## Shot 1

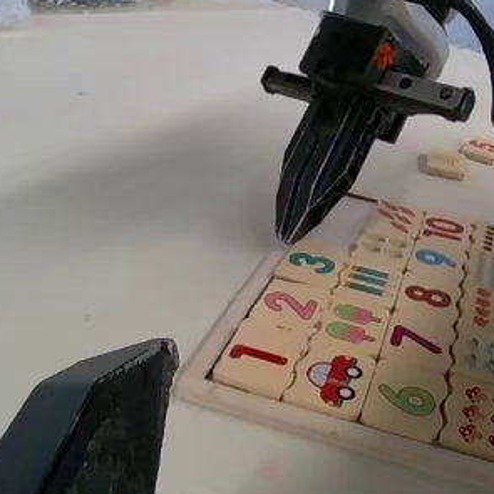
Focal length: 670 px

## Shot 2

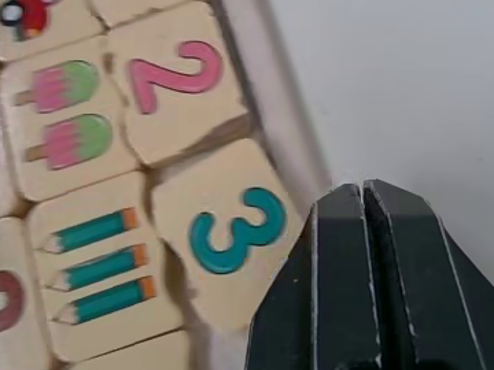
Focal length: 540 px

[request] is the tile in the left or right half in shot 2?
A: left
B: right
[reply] A
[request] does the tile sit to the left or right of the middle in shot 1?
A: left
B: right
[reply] B
